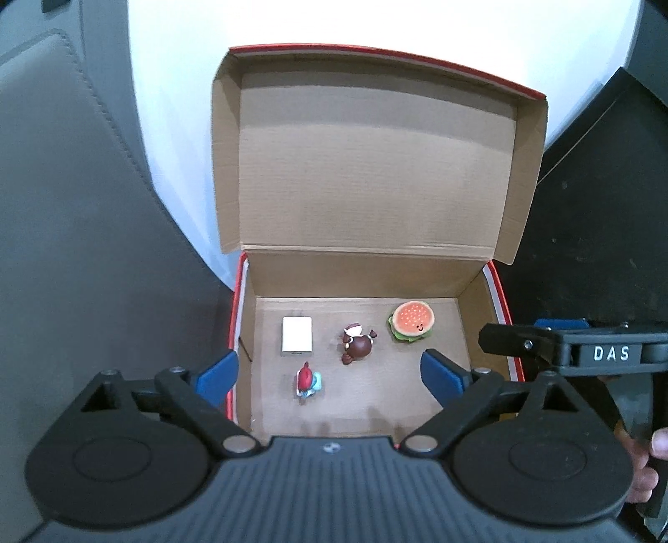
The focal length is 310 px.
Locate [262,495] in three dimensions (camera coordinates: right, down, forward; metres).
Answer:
(-0.012, 0.038, 0.045)

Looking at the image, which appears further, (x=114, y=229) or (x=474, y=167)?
(x=474, y=167)

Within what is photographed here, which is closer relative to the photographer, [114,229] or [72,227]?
[72,227]

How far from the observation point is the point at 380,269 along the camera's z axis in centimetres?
38.3

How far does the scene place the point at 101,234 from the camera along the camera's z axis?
0.588ft

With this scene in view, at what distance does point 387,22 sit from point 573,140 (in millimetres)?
282

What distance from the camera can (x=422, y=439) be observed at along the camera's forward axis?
6.1cm

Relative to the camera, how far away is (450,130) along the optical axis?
0.958ft

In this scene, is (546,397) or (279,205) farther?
(279,205)

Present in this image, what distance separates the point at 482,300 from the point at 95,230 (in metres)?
0.432

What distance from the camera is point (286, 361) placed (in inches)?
15.24

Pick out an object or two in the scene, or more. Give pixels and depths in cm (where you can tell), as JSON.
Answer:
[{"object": "grey cushion", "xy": [62, 188]}, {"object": "cardboard box", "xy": [363, 166], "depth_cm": 30.9}]

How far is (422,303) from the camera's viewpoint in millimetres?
416

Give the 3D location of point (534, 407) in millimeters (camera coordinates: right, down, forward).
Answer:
(55, 35, 66)

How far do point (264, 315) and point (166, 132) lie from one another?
0.274m

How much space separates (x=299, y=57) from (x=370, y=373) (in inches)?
14.70

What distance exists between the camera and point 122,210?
20.5 centimetres

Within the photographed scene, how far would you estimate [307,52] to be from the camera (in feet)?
0.748
